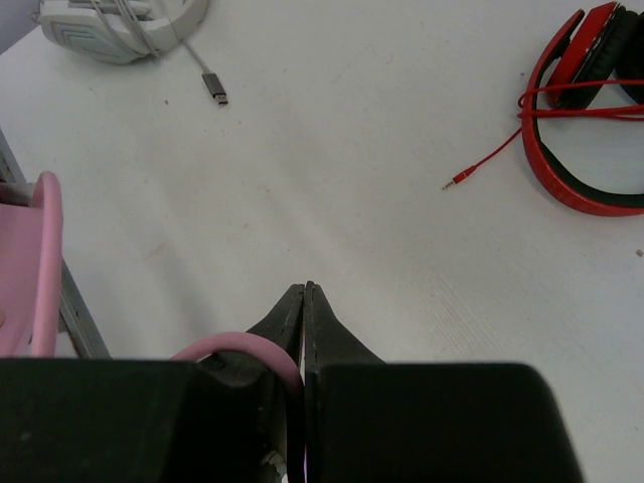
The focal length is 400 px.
<question>On which side, left or right, of the fingers is the ear cup @ (x=629, y=67)? Use a full sentence.</question>
<answer>To center on the ear cup @ (x=629, y=67), the arm must translate right.</answer>
